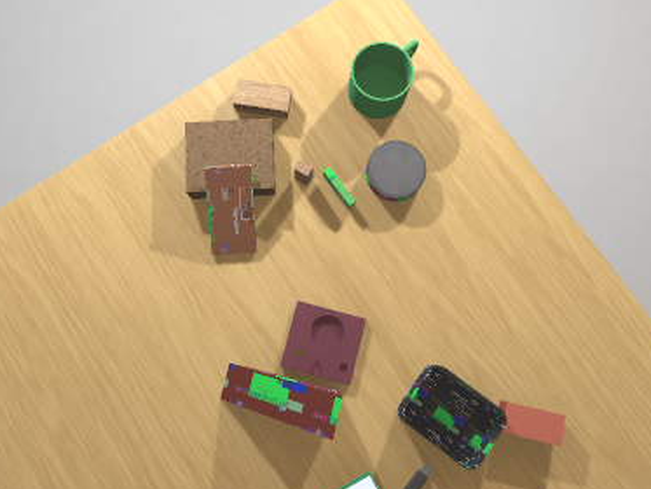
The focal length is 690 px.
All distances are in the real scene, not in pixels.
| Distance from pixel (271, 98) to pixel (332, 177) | 0.147 m |
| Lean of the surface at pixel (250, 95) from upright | 89 deg |
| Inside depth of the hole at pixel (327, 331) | 0.008 m |
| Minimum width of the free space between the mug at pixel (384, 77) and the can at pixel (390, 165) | 0.045 m |
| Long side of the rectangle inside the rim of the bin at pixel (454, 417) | 0.113 m |
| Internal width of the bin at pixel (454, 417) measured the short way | 0.084 m |
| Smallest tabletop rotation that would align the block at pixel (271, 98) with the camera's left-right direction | 9 deg |
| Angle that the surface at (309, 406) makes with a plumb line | 44 deg |
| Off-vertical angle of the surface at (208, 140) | 90 deg |
